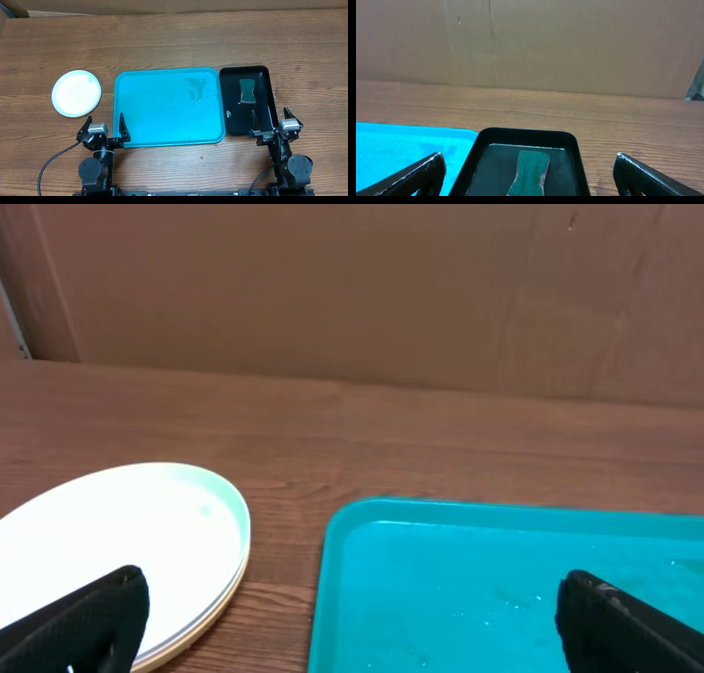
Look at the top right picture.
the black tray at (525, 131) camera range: 351mm
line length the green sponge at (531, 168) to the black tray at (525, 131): 86mm
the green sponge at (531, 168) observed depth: 279mm
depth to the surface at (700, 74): 573mm
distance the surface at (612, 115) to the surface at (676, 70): 300mm
